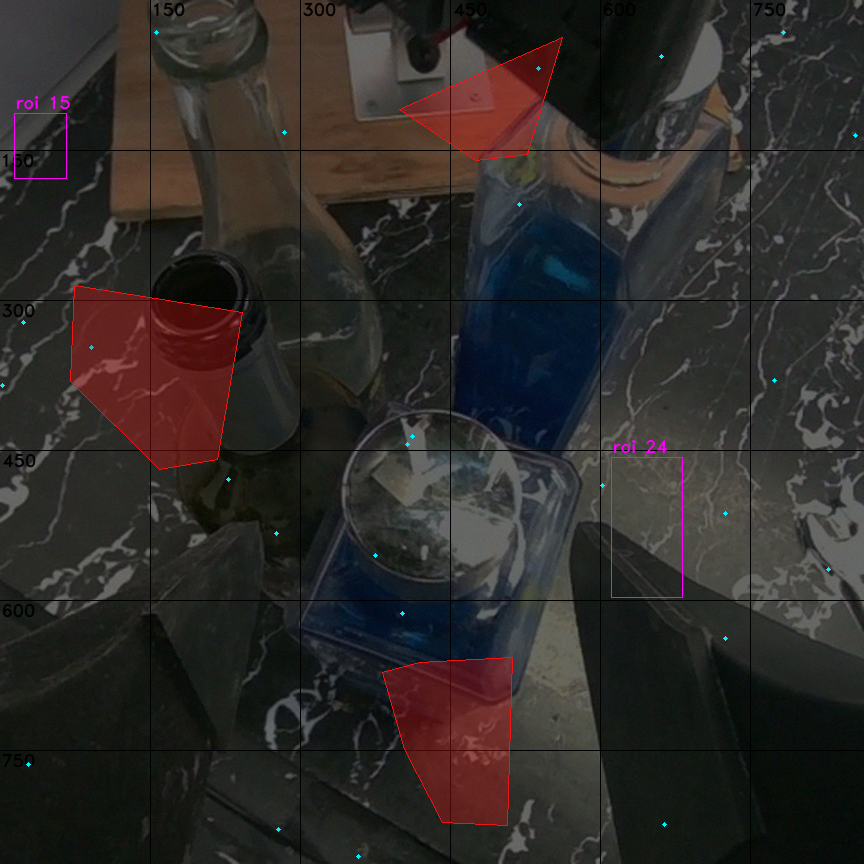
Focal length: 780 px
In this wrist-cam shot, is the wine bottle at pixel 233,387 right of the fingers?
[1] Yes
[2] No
2
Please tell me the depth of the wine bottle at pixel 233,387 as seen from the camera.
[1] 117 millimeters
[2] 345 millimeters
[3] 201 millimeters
3
